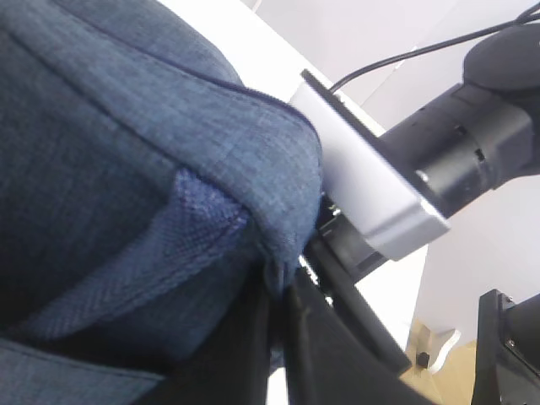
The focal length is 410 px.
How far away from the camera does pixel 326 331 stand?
8.4 cm

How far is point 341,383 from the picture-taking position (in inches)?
2.61

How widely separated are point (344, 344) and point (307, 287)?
0.080 ft

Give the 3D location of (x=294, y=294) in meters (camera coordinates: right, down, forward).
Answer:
(0.006, 0.025, 0.098)

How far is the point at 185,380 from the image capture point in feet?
0.22

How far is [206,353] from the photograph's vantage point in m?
0.07

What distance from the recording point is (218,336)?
82mm

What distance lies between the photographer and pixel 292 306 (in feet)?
0.31

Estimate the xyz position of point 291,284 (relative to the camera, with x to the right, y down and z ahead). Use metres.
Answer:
(0.005, 0.024, 0.103)

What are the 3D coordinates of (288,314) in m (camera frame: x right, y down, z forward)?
(0.004, 0.028, 0.093)

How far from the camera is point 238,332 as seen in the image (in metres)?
0.08

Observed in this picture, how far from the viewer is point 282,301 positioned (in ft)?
0.33

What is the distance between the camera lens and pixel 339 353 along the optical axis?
7.5 centimetres
